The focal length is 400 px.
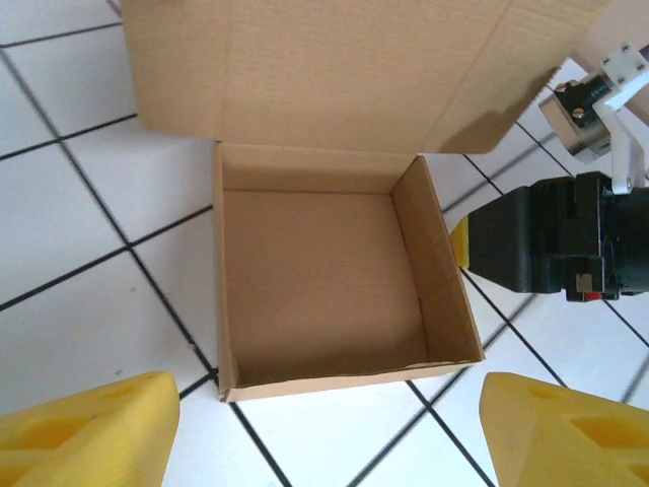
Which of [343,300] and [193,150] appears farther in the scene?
[193,150]

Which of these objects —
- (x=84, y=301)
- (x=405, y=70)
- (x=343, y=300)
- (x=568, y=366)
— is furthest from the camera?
(x=568, y=366)

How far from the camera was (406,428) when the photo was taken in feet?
0.832

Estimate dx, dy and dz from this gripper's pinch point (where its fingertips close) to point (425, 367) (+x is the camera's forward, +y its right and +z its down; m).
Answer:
(0.135, 0.057, 0.036)

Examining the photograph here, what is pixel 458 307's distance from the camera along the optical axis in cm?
25.2

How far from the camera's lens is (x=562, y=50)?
210 mm

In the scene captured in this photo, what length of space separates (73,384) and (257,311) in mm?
109

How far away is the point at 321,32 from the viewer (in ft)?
0.621

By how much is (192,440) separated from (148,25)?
21.0 centimetres

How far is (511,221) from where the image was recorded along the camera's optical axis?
0.226 metres

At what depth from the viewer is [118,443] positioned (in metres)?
0.069

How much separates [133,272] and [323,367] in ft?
0.448

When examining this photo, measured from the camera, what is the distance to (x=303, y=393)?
0.246m

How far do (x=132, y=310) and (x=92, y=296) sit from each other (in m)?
0.025

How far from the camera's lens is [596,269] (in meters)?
0.197

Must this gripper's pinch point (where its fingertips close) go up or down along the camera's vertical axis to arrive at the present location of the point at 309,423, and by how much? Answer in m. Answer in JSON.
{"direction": "down", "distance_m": 0.073}

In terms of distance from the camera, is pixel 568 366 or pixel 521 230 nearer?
pixel 521 230

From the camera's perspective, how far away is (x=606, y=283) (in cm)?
19.9

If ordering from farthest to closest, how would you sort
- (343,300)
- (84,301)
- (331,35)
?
(343,300) → (84,301) → (331,35)

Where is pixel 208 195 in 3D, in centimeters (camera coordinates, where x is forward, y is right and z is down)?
(29.5, -8.4, -3.7)

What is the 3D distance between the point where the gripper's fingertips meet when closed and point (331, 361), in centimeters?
17.2

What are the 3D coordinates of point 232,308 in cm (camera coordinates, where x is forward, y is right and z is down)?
(25.8, -5.8, 4.1)

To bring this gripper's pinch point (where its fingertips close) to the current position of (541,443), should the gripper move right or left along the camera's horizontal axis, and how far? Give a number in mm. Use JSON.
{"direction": "right", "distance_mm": 37}

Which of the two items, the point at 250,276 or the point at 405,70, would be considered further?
the point at 250,276

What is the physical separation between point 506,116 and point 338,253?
5.63 inches

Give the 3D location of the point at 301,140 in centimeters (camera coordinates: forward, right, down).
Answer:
(25.6, -1.3, -6.7)

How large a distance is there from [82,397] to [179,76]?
0.548 feet
